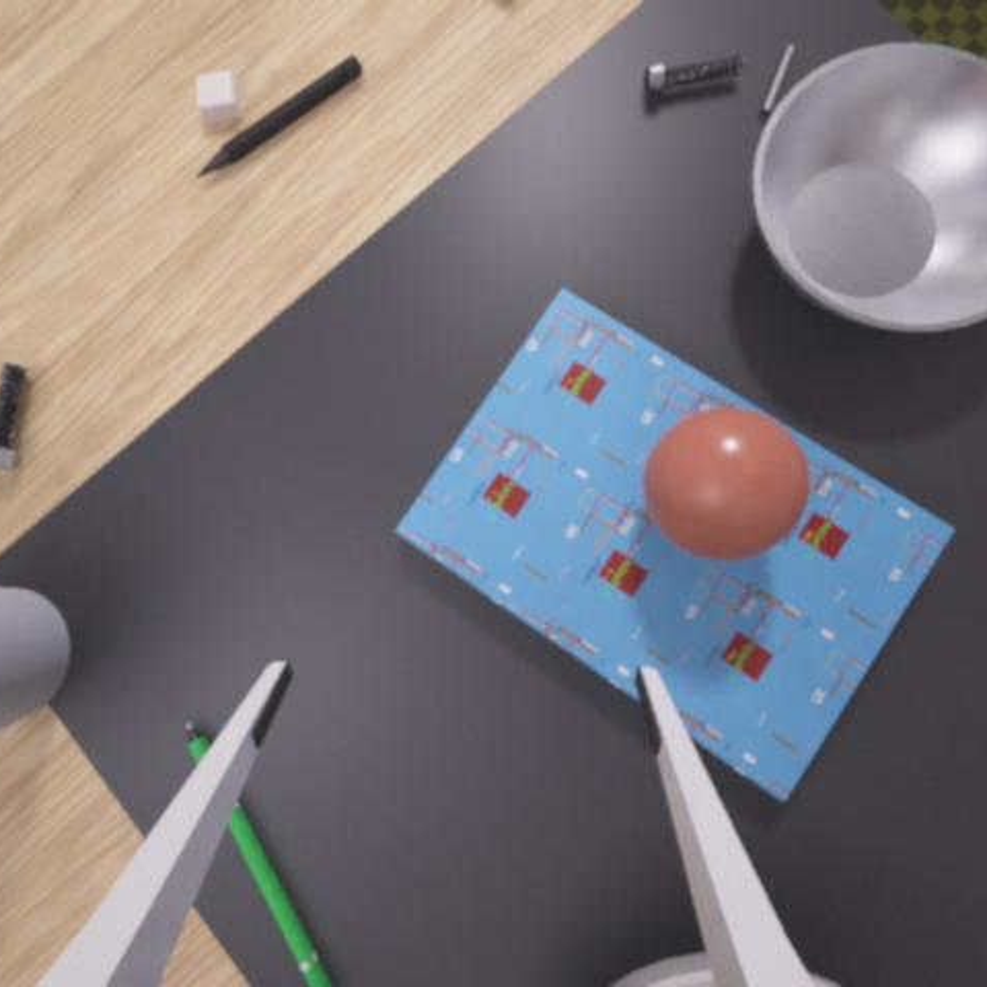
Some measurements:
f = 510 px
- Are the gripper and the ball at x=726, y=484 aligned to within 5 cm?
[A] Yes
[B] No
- B
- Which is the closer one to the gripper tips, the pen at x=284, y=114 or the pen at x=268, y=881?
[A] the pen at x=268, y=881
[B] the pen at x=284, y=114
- A
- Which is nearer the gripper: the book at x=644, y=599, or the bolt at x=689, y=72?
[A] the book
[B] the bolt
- A
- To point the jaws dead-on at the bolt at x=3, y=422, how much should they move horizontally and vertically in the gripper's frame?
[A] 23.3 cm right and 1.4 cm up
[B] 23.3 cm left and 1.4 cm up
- B
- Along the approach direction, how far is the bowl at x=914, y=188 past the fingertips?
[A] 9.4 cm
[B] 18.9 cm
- B
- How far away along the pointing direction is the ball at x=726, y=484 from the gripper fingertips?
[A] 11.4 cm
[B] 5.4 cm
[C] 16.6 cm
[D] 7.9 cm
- B
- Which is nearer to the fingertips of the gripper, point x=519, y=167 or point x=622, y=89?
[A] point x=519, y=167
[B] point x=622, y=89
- A
